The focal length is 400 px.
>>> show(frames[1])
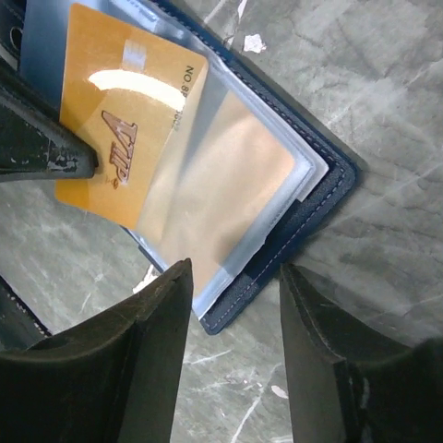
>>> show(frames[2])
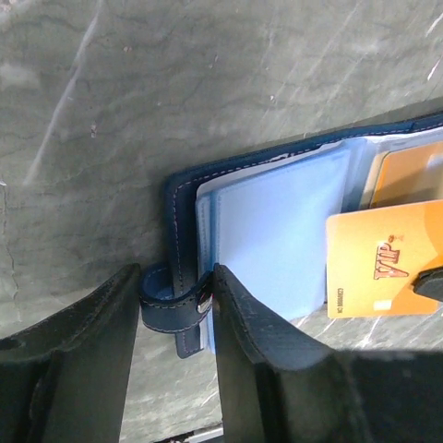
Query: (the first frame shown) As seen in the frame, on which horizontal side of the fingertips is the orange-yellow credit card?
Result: left
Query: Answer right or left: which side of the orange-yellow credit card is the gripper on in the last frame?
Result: left
